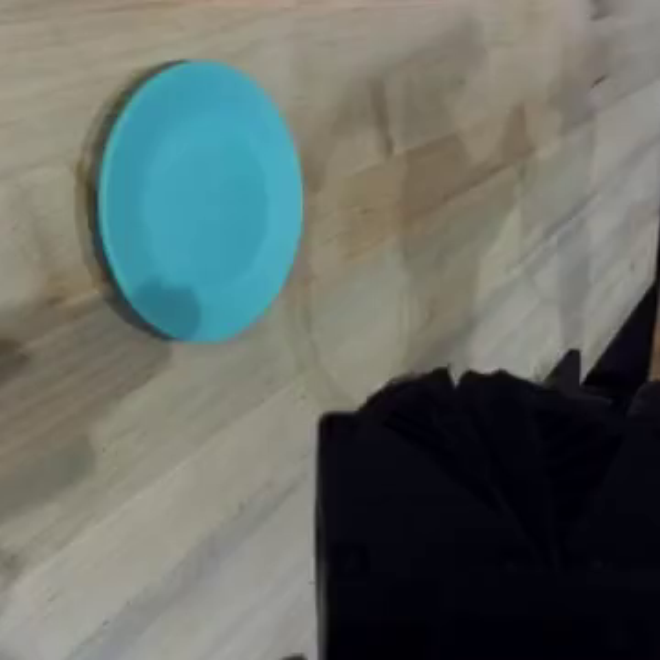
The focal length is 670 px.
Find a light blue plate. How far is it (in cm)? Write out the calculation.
Location: (200, 195)
Edges: (199, 63), (199, 340)
Size in the image = 340 - 63 = 277 px
Actual size ≈ 11.3 cm
Depth = focal length * actual size / size in the image = 670 * 11.3 / 277 = 27.3 cm
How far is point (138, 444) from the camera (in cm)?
28.1
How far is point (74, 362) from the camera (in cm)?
24.9
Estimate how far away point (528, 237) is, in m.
0.598
